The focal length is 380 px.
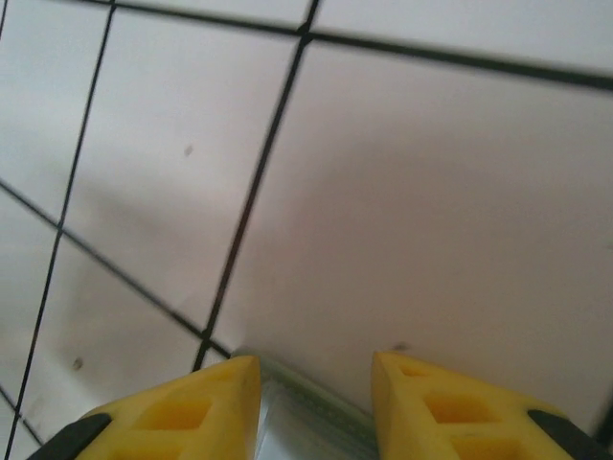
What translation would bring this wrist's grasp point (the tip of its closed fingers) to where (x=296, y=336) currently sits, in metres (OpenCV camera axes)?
(-0.005, -0.005, 0.016)

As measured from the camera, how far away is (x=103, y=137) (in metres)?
0.157

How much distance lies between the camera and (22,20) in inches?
7.60

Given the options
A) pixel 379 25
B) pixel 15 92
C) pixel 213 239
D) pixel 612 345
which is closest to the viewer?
pixel 612 345

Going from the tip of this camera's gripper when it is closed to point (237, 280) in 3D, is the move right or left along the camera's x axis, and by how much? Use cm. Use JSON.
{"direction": "left", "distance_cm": 2.4}

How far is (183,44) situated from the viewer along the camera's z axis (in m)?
0.133

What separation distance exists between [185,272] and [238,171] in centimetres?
4.1

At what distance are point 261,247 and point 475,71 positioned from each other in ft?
0.238

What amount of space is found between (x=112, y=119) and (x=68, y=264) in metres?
0.069

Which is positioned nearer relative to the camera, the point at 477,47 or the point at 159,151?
the point at 477,47

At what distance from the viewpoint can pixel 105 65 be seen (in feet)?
0.514

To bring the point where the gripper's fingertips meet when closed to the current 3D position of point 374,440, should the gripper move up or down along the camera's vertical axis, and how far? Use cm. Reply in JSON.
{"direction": "down", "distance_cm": 1.8}

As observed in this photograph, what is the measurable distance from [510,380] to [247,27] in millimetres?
122

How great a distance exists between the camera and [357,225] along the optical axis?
100 millimetres

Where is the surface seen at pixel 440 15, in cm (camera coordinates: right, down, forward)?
(3.2, -5.2, 9.0)

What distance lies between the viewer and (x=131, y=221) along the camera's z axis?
147 millimetres

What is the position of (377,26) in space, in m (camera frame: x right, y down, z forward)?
(0.019, -0.054, 0.097)

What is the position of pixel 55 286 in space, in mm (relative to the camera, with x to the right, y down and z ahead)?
(-117, 24, 175)

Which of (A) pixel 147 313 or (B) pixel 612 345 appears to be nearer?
(B) pixel 612 345

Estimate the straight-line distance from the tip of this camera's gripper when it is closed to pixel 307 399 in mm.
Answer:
18

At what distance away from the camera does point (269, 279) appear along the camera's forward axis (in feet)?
0.372

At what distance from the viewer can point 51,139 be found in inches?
6.99

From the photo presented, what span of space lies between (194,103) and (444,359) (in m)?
0.111

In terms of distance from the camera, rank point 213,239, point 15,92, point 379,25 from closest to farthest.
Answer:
point 379,25, point 213,239, point 15,92

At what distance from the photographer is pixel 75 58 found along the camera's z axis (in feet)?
0.553

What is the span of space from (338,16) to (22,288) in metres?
0.197

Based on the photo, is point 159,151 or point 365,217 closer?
point 365,217
